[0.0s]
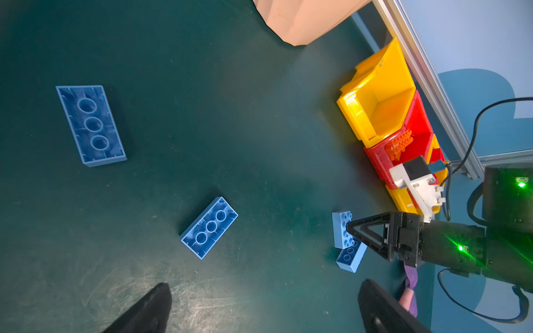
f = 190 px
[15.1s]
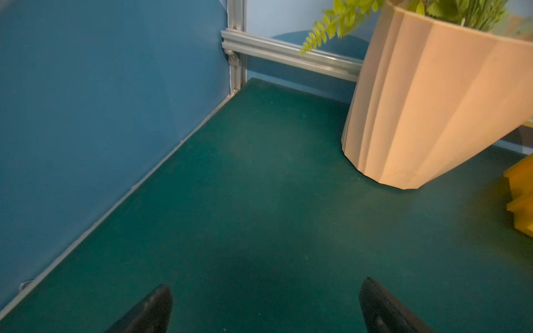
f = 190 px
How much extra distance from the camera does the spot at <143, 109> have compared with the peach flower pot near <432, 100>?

3.3in

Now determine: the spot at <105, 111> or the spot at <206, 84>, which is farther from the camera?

The spot at <206, 84>

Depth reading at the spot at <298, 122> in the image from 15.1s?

15.0in

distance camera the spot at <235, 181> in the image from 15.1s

10.8in

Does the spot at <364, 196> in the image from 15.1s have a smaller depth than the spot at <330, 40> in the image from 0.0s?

Yes

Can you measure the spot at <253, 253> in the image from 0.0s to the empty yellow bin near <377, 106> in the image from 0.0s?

17.5in

